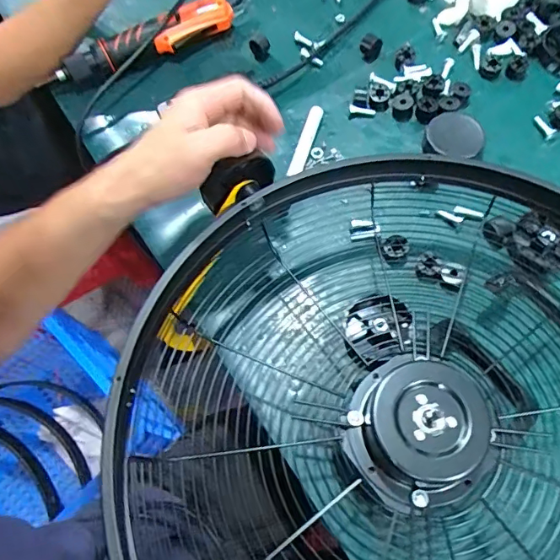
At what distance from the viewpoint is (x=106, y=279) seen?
1176 mm

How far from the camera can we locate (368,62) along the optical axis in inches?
23.54

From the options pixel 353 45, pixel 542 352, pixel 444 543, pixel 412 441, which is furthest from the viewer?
pixel 353 45

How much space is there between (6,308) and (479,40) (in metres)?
0.608

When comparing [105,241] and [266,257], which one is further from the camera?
[266,257]

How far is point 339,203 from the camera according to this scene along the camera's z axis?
450 mm

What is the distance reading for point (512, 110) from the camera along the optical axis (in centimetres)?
55.3

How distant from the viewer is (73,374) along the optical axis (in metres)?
1.186

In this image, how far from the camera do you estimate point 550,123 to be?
1.775 feet

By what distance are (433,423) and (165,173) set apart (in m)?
0.275

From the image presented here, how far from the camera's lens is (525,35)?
0.581m

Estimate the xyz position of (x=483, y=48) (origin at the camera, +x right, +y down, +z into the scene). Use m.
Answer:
(0.257, -0.292, 0.583)

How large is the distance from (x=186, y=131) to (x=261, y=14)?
0.380 meters

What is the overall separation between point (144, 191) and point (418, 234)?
264mm

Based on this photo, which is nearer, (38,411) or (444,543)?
(444,543)

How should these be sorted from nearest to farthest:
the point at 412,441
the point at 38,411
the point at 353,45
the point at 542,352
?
the point at 412,441 → the point at 542,352 → the point at 353,45 → the point at 38,411

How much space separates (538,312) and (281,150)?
1.055 feet

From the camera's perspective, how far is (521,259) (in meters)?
0.467

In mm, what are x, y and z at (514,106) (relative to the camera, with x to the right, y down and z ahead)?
(282, -209, 556)

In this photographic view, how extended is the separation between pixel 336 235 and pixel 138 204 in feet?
0.630

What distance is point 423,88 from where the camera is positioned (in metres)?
0.563

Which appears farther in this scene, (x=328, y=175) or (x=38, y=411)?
(x=38, y=411)

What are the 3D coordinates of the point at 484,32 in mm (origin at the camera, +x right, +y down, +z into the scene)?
(260, -314, 588)
